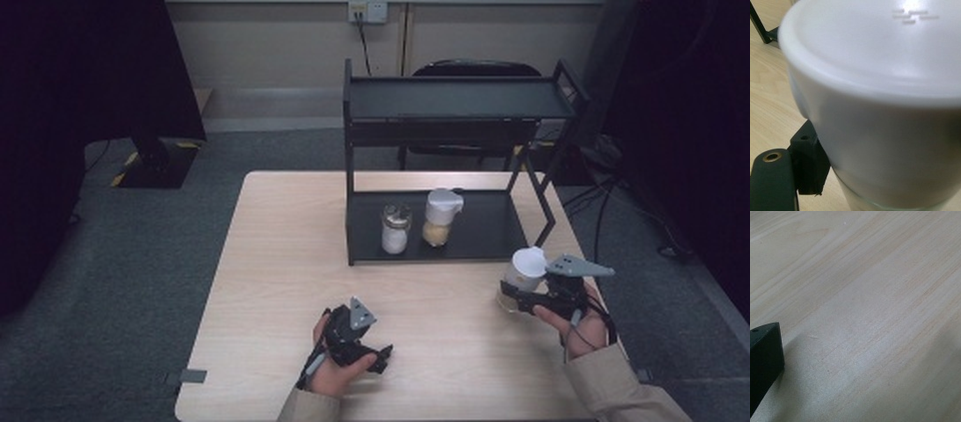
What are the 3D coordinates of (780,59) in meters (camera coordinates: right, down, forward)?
(-0.109, -0.068, 0.293)

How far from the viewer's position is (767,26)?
1.208 ft

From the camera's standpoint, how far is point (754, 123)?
21.7 centimetres

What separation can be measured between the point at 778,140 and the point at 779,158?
140 millimetres

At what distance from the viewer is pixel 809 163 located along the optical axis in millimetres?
75

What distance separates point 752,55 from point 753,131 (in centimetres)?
15.1

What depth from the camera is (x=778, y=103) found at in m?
0.233

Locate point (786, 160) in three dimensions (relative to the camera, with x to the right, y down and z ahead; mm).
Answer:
(-23, 19, 67)

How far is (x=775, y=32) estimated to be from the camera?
1.039 ft

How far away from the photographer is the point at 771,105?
231mm

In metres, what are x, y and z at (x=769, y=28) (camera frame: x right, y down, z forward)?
(-0.153, -0.139, 0.362)

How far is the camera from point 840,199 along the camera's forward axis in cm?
15.4

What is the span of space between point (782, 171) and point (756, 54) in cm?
29.7

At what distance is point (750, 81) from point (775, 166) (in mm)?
236

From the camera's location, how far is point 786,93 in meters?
0.241

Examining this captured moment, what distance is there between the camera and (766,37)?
322 millimetres
